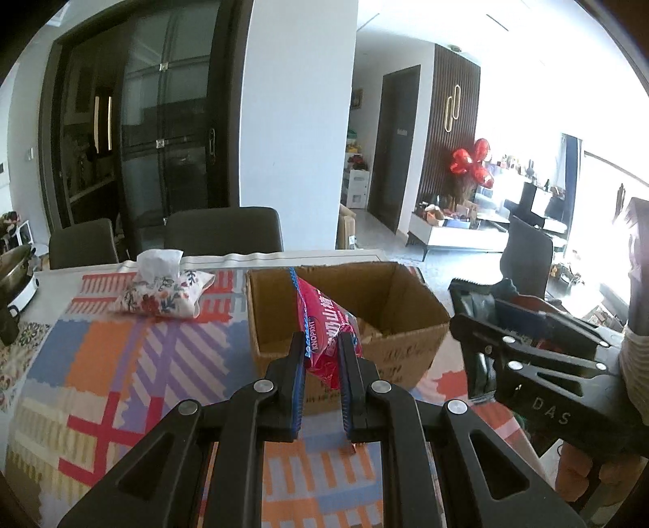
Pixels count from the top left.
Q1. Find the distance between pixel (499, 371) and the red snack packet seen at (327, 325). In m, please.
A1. 0.09

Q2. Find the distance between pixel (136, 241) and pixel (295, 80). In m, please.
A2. 1.42

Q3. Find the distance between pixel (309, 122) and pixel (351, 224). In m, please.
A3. 0.69

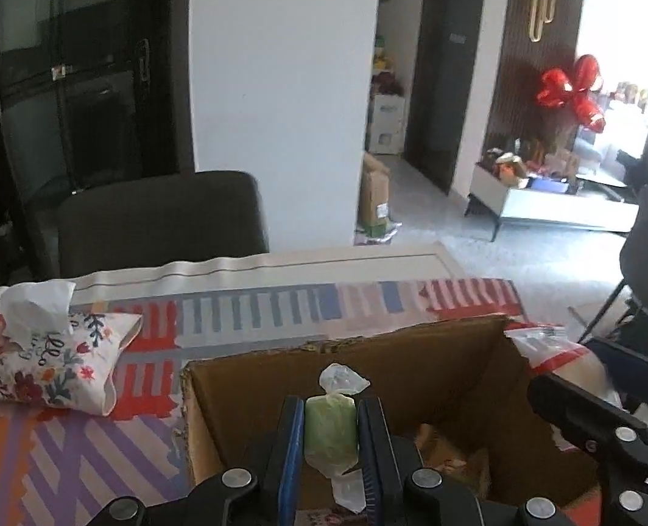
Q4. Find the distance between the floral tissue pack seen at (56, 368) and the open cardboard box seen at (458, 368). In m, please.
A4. 0.38

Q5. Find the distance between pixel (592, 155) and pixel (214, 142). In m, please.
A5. 2.84

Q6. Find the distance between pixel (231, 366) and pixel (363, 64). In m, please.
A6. 1.21

